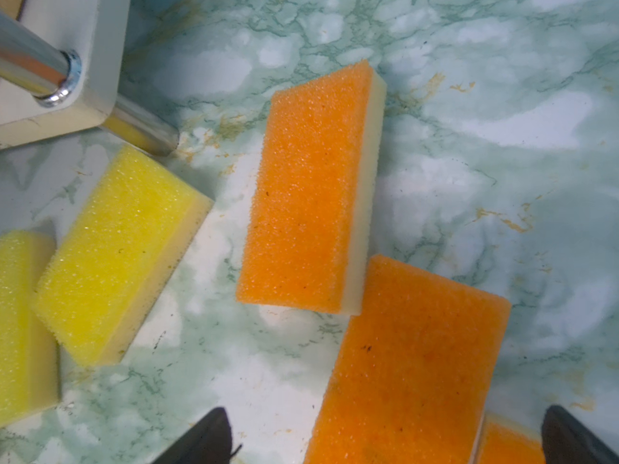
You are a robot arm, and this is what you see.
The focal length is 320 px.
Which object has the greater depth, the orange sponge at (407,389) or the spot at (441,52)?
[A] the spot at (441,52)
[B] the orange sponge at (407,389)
[A] the spot at (441,52)
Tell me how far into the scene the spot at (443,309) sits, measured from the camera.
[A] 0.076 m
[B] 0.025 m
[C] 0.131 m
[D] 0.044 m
[C] 0.131 m
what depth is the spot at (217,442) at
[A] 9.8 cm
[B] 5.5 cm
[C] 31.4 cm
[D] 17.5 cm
[A] 9.8 cm
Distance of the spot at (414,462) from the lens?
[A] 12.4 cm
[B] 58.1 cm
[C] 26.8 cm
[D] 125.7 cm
[A] 12.4 cm
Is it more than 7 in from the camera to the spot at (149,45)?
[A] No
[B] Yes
[B] Yes
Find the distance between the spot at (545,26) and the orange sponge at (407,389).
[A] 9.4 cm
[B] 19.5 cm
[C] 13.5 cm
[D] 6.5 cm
[B] 19.5 cm
